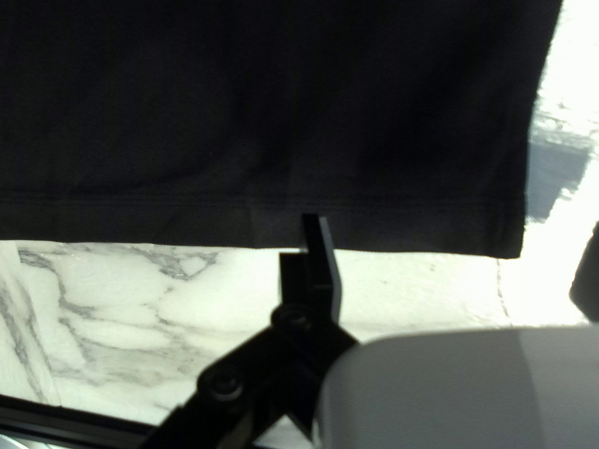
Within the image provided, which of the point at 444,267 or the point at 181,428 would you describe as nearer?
the point at 181,428

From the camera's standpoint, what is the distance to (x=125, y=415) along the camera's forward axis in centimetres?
26.7

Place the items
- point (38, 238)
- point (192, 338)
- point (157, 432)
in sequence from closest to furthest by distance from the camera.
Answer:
point (157, 432) < point (38, 238) < point (192, 338)

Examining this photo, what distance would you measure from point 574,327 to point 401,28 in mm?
102

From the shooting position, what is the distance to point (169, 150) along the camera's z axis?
17.4 centimetres

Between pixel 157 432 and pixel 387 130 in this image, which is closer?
pixel 157 432

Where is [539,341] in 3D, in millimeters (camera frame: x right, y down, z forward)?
(40, 20, 78)

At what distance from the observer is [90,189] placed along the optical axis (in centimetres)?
18.7

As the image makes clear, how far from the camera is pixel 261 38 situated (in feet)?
0.49

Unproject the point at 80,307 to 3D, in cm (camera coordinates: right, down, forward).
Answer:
(-11.4, 4.3, 22.5)

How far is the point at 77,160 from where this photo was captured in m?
0.18

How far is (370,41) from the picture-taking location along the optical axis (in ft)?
0.48

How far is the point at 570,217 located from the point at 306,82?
10.8 cm

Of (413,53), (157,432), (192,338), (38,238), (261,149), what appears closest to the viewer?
(157,432)

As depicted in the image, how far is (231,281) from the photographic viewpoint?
0.21m

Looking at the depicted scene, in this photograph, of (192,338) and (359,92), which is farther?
(192,338)

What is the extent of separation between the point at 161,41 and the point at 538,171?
0.454 feet

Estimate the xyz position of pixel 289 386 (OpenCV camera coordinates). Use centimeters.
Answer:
(-0.2, 3.6, 10.1)

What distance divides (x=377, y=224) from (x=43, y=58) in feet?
0.46

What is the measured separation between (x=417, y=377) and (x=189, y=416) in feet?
0.15

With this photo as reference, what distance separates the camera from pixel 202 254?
20.0 cm

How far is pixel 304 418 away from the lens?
10.4 centimetres

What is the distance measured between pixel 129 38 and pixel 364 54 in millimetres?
81
